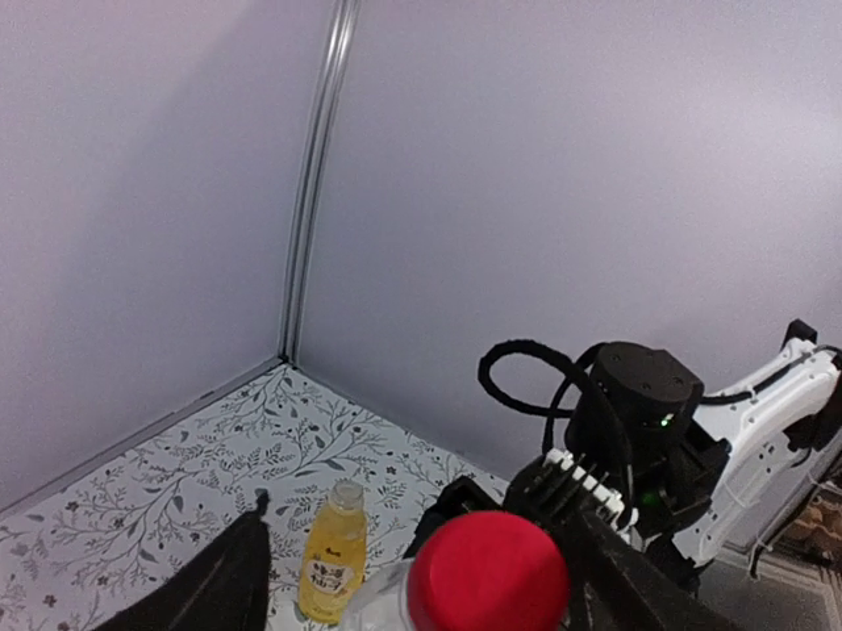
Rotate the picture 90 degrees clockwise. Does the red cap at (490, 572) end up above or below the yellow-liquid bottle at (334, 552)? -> below
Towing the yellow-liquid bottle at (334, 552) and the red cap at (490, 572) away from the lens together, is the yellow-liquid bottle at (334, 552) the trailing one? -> no
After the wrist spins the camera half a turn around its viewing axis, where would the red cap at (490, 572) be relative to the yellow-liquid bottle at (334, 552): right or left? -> left
